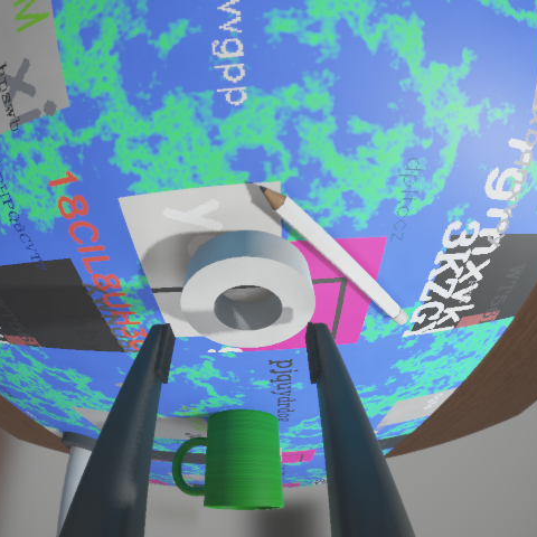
- How far away is the roll of tape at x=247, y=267 from the hand's fingertips?
A. 0.059m
B. 0.113m
C. 0.016m
D. 0.031m
- D.
- Camera view: the mug left or right of the gripper?
A. right
B. left
- B.
- Can you confirm the jaws are lined up with the pencil to within 0.025m?
A. Yes
B. No
- B.
- Lateral offset, tool tip to point x=376, y=373?
A. 0.106m left
B. 0.106m right
- B.
- Would the gripper still be short of the pencil after advancing 0.048m in the direction it points?
A. Yes
B. No
- B.
- Would a 0.07m advance of the TCP along its approach vector fall short of point x=437, y=175?
A. Yes
B. No
- B.
- how far point x=90, y=363 from gripper fingers
A. 0.157m
B. 0.073m
- A.
